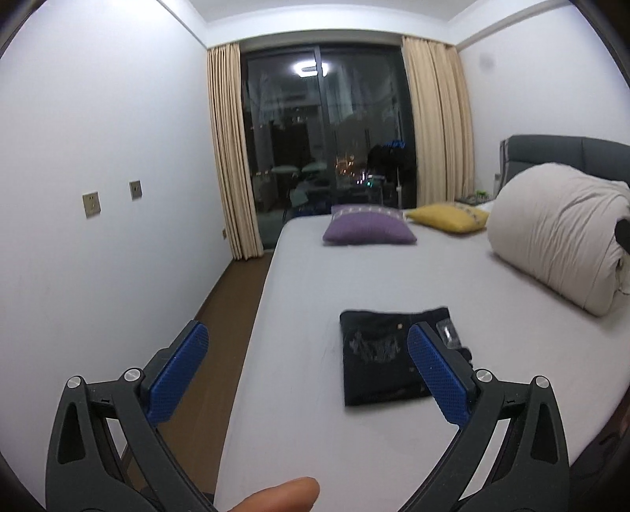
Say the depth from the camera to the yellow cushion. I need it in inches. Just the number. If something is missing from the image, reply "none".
47.1
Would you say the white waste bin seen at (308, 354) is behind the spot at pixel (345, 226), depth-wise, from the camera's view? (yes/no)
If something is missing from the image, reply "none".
none
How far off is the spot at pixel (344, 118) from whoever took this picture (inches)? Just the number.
114.6
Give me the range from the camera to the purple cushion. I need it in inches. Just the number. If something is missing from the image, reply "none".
45.6
